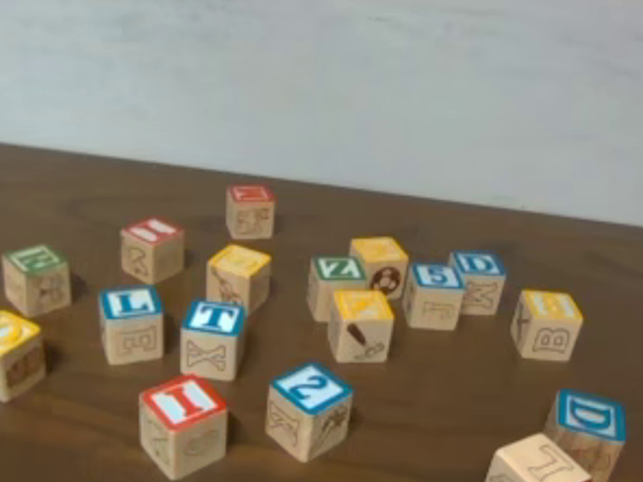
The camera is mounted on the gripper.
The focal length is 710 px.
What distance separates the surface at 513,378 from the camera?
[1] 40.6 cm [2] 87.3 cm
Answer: [1]
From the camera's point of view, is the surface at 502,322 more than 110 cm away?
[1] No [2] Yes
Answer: [1]
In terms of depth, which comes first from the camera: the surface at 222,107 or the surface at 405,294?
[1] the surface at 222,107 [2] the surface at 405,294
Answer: [2]
